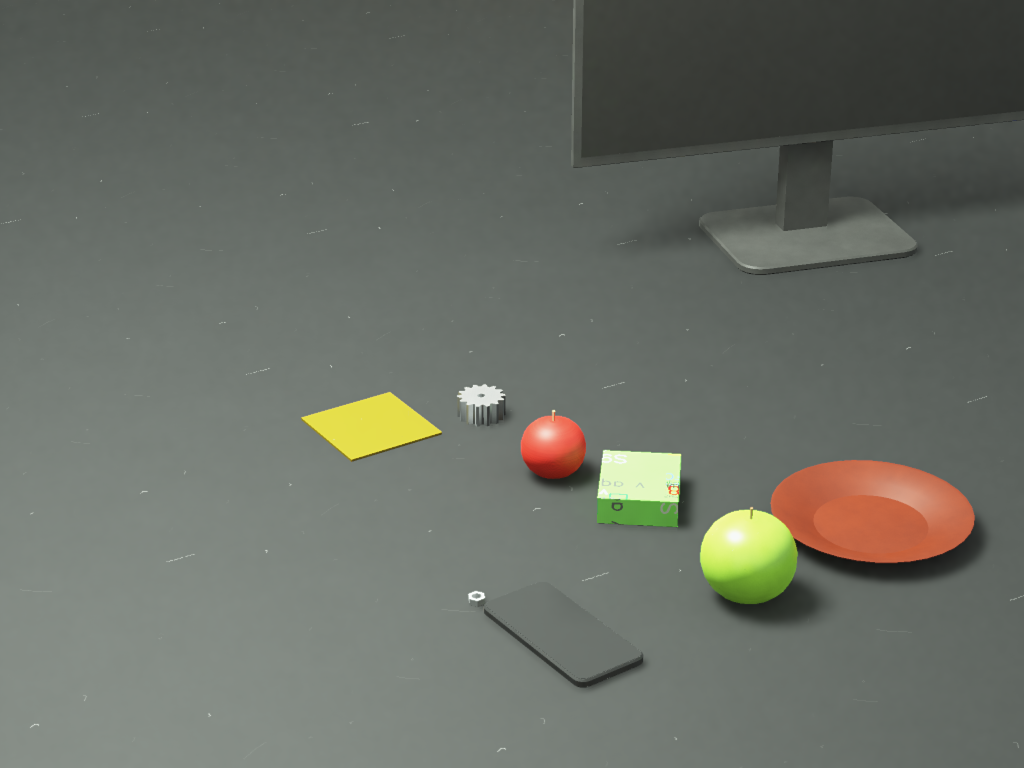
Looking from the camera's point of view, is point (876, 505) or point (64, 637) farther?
point (876, 505)

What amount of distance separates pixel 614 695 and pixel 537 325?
2.236 ft

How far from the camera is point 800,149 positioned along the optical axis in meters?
2.50

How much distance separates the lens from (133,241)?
2.54 m

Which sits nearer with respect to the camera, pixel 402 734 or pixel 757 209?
pixel 402 734

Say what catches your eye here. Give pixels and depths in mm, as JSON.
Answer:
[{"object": "monitor", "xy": [789, 100], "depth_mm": 2458}, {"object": "plate", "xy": [873, 511], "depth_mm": 1984}]

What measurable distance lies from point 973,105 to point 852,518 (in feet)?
2.45

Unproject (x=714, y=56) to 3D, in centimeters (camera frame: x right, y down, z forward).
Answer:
(22.3, -36.1, 240.7)

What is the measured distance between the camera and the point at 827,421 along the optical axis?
84.52 inches

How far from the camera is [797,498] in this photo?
78.30 inches

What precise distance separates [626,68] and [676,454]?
542mm

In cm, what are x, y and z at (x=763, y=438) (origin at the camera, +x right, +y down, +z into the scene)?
(24.3, 5.3, 211.6)

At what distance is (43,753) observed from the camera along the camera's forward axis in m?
1.67

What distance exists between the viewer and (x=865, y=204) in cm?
261.6

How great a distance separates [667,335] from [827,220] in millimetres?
341

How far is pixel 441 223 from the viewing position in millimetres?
2589

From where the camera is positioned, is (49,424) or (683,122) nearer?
(49,424)

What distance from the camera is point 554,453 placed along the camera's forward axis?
201.1 cm
